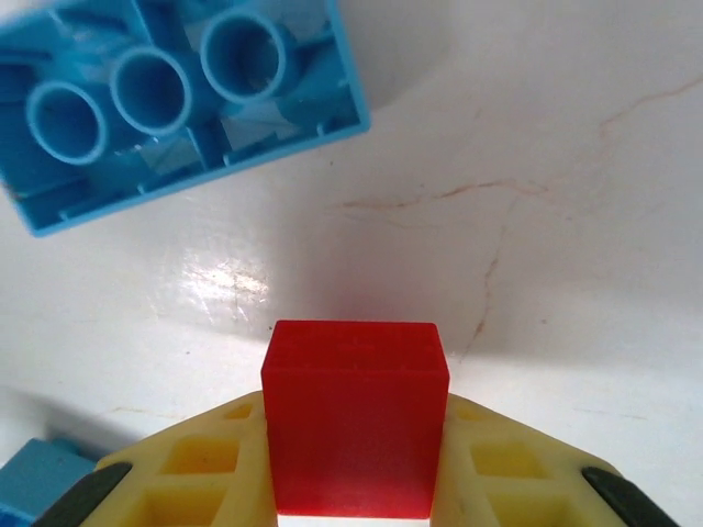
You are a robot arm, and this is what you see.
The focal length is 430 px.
Input: In this picture, how far from the camera is the point at (536, 166)?
A: 89 millimeters B: 319 millimeters C: 168 millimeters
Output: A
Input: In this picture, how far from the camera is the point at (68, 363)?
A: 118 millimeters B: 238 millimeters C: 168 millimeters D: 339 millimeters
Output: A
Input: In this picture, how far from the camera is the point at (88, 98)?
A: 148 millimeters B: 32 millimeters C: 68 millimeters
Output: C
Input: In this picture, how far from the camera is the point at (100, 163)?
A: 84 millimeters B: 47 millimeters
Output: A
Input: In this picture, how far from the camera is the point at (243, 289)?
A: 105 millimeters B: 71 millimeters
Output: A
Input: In this picture, how far from the camera is the point at (385, 54)?
A: 83 millimeters B: 42 millimeters
Output: A
Input: Guess how far the point at (635, 46) is from the lens.
A: 46 millimeters B: 79 millimeters
Output: B
